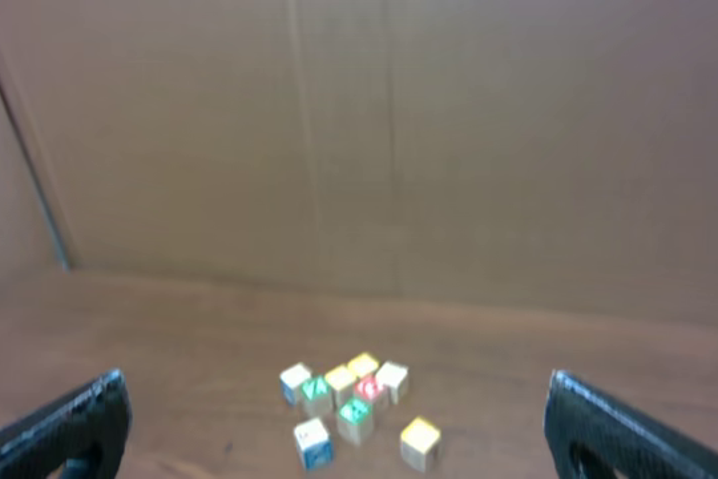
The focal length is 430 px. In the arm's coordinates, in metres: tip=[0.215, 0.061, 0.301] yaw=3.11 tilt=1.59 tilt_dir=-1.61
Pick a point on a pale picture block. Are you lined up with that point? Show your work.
Pale picture block: pixel (310, 431)
Where the gripper would land if lowered vertically: below the image
Gap right in the image ~ -0.058 m
Gap up in the image ~ 0.254 m
Image right, in the arm's axes = (cos(yaw), sin(yaw)) = (cos(3.11), sin(3.11)) = (-1.000, 0.032)
Image up, in the arm's axes = (-sin(yaw), cos(yaw)) = (-0.032, -1.000)
Move = gap right * image right + gap up * image up = -0.058 * (-1.000, 0.032) + 0.254 * (-0.032, -1.000) = (0.050, -0.256) m
Target = tip + move = (0.215, 0.061) + (0.050, -0.256) = (0.265, -0.195) m
Length of the move = sqrt(0.050**2 + (-0.256)**2) = 0.261 m
Lined up (within 0.02 m)? 0.261 >= 0.02, so no
